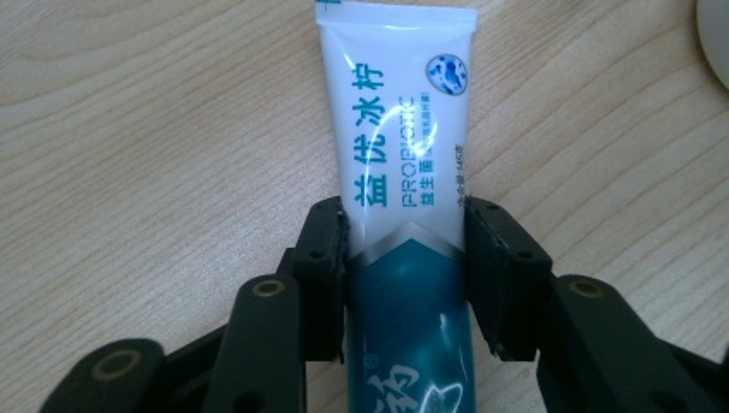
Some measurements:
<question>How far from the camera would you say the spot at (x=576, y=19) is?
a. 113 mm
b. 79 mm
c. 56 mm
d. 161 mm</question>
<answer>a. 113 mm</answer>
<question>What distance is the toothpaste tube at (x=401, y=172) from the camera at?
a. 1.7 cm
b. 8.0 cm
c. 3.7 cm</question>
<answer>b. 8.0 cm</answer>
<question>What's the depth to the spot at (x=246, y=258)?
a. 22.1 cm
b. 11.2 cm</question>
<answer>b. 11.2 cm</answer>
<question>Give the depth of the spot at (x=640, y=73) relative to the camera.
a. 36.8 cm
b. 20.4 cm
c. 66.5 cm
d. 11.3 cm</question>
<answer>d. 11.3 cm</answer>
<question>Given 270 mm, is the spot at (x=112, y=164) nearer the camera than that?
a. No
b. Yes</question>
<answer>b. Yes</answer>
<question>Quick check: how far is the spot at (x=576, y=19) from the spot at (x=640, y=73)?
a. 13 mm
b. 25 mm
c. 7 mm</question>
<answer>b. 25 mm</answer>
